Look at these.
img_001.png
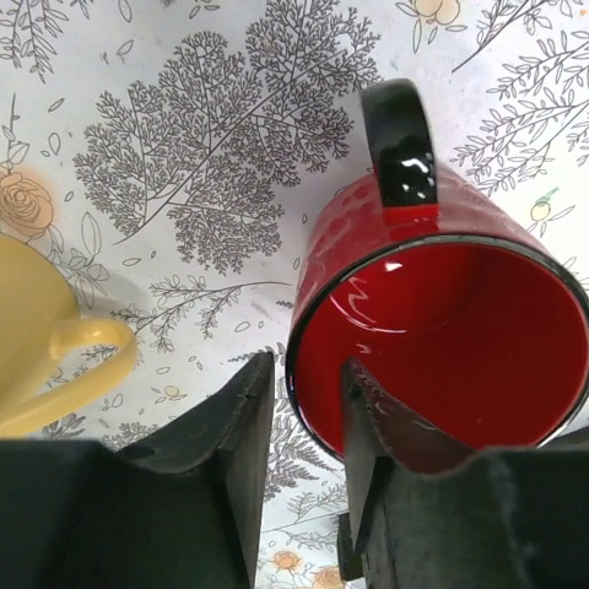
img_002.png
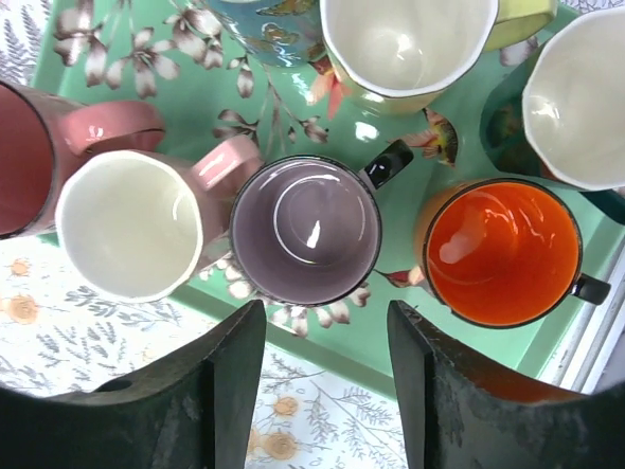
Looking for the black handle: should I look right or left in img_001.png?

right

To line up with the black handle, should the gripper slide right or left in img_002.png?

right

